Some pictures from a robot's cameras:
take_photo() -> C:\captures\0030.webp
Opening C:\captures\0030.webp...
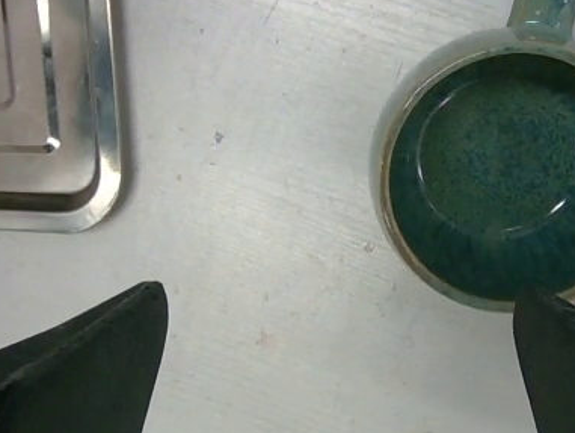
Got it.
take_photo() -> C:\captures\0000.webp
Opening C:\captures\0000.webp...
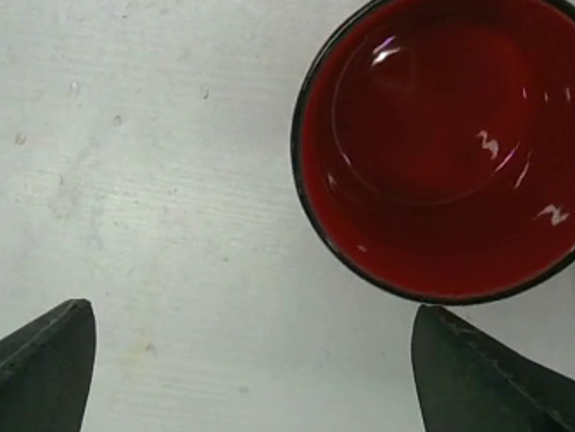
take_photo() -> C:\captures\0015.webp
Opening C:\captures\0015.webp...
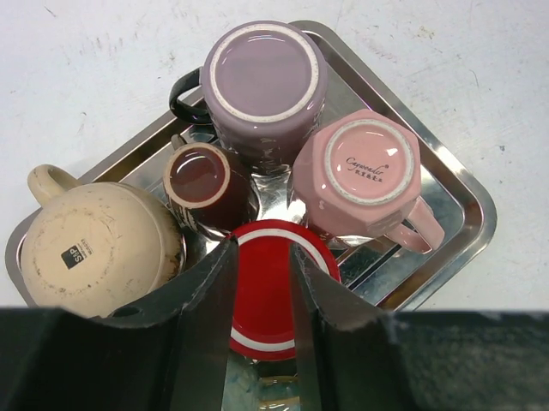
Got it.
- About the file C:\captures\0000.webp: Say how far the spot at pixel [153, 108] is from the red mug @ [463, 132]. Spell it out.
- Twelve centimetres.
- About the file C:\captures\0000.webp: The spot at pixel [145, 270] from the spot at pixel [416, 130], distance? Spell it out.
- Thirteen centimetres.
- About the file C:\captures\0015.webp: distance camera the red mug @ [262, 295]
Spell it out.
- Nineteen centimetres.
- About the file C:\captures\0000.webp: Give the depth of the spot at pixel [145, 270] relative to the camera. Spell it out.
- Twenty-nine centimetres.
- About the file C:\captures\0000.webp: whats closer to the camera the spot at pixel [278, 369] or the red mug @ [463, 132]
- The red mug @ [463, 132].
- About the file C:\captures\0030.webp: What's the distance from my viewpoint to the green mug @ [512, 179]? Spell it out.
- Twenty-six centimetres.
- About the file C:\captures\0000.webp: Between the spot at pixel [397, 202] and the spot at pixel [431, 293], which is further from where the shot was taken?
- The spot at pixel [397, 202].
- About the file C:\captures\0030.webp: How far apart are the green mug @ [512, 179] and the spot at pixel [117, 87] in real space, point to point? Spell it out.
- Twenty centimetres.
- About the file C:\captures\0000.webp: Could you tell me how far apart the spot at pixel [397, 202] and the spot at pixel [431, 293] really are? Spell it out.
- Eight centimetres.
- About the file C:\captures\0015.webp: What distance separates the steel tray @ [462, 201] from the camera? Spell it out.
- Twenty-eight centimetres.
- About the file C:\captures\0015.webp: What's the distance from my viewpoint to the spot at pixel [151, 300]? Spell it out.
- Eight centimetres.
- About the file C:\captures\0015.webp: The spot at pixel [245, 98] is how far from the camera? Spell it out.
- Twenty-one centimetres.
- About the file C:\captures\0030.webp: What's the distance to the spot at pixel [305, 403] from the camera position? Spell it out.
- Thirty-two centimetres.
